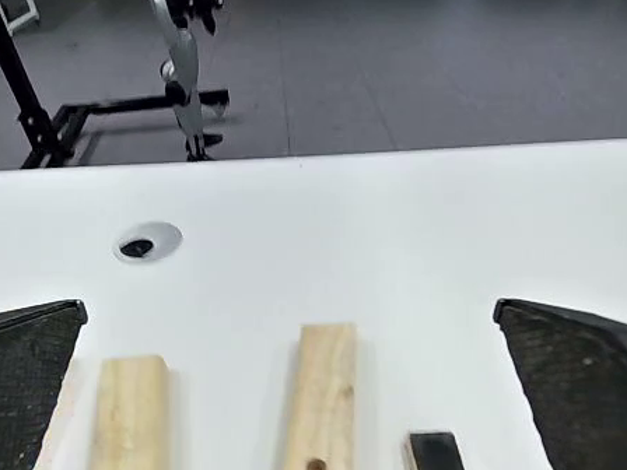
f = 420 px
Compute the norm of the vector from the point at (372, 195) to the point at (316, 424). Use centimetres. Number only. 25.3
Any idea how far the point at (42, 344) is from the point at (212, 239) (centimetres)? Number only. 29.6
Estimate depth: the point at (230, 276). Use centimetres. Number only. 33.8
